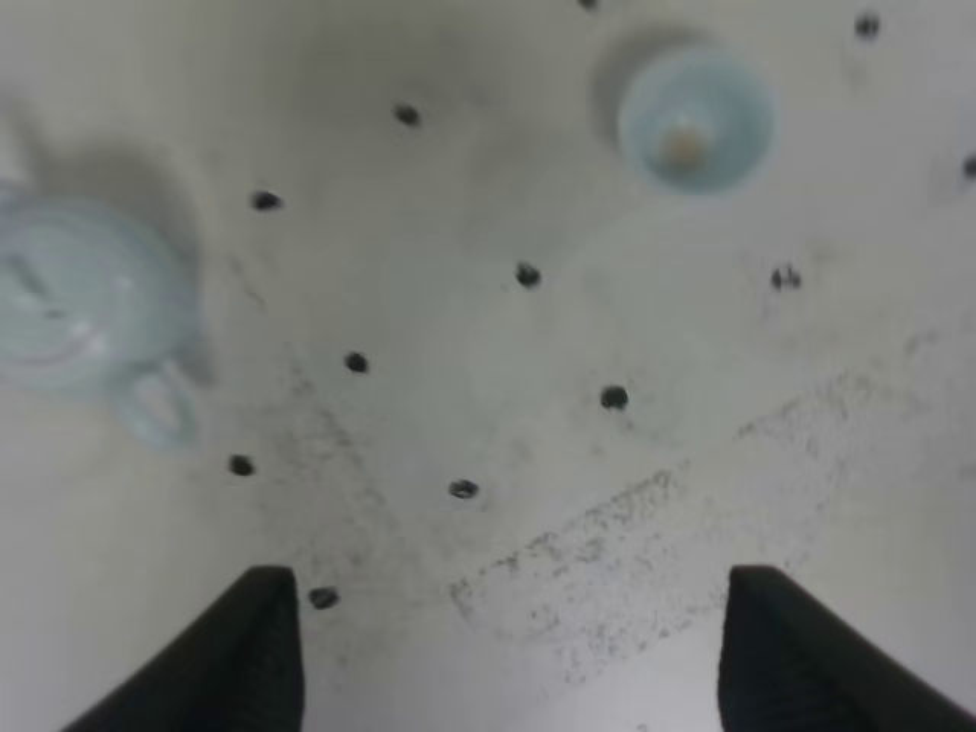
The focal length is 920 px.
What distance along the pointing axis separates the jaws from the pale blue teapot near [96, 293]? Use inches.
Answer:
7.7 in.
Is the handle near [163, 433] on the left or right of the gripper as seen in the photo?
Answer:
Left.
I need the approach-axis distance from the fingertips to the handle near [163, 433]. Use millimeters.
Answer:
232 mm.
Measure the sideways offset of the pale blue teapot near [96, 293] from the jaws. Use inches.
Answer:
Left 5.3 in.
